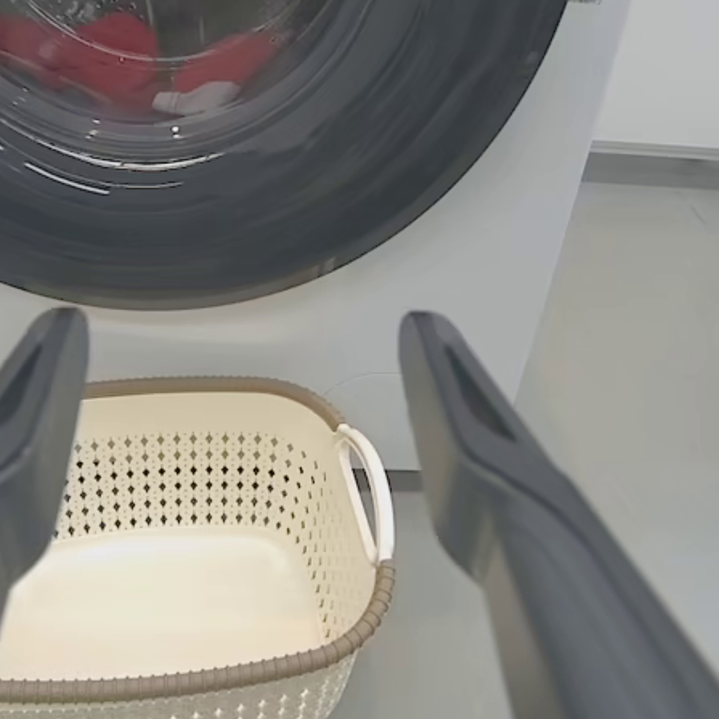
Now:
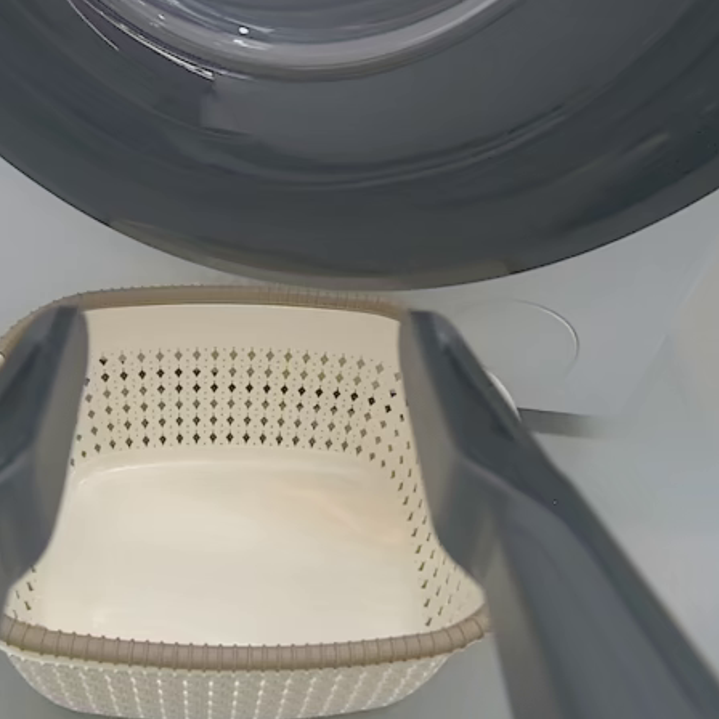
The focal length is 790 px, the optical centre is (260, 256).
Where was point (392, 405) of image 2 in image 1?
[290, 473]
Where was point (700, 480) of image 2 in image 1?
hidden
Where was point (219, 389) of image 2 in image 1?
[134, 475]
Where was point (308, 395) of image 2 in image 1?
[216, 473]
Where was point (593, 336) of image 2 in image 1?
hidden
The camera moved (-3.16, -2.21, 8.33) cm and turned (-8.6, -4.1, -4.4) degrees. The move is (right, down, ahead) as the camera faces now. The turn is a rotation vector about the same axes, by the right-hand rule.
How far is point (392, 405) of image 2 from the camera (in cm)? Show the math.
Match in image 1: (290, 473)
Lens distortion: small
With the camera's turn undone = (290, 473) rotated by (8.6, 4.1, 4.4) degrees = (333, 354)
Shift in x = 333 - 392 = -59 px
Pixels from centre = 333 - 260 = 73 px
Depth = (focal length × move right - pixels from centre × move ahead) / shift = (790 × (-3.16) - 73 × 8.33) / (-59) = (-2496.4 - 608.09) / (-59) = -3104.49 / (-59) = 52.6 cm
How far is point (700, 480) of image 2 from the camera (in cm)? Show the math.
Match in image 1: hidden, so can't triangulate
Estimated depth ≈ 59.1 cm
